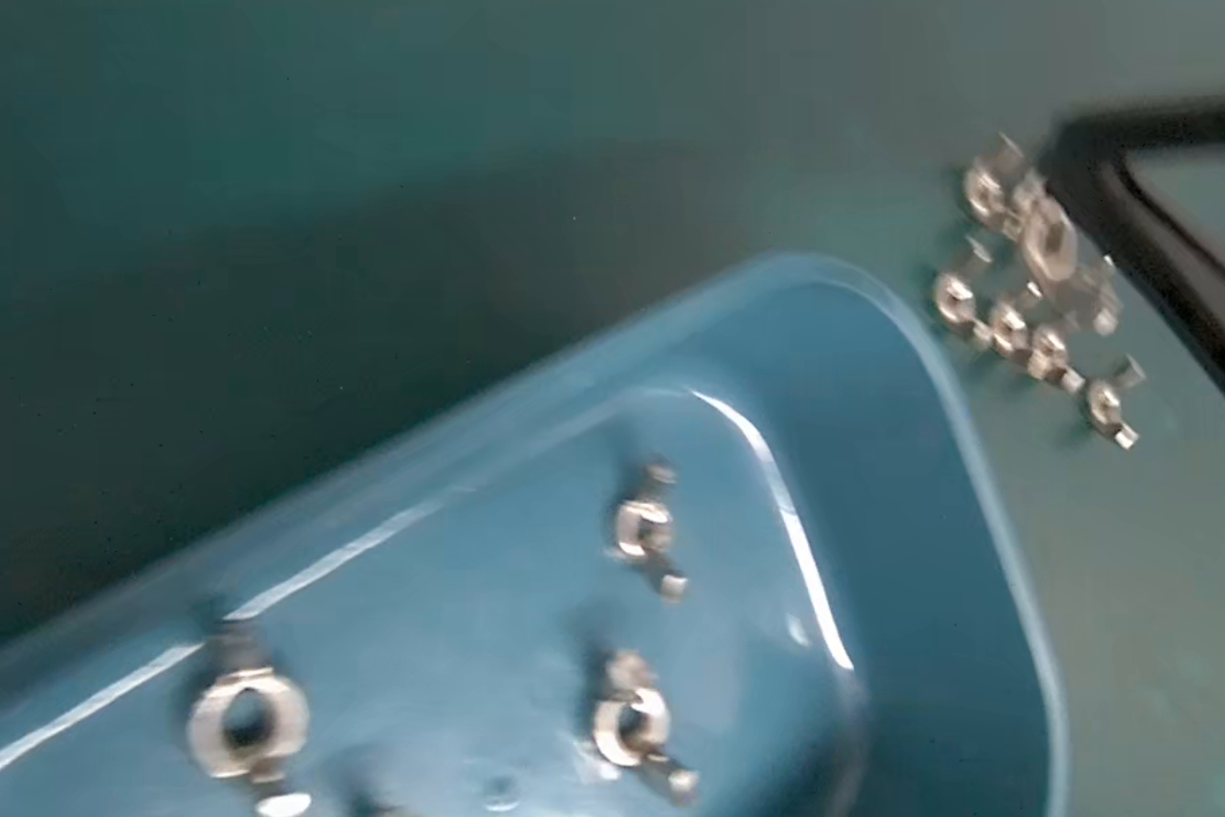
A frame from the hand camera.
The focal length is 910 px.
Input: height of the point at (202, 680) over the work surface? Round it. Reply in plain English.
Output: It's 0 cm up.
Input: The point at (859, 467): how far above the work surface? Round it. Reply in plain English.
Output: Its height is 2 cm.
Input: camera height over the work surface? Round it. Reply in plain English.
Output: The camera is at 20 cm.
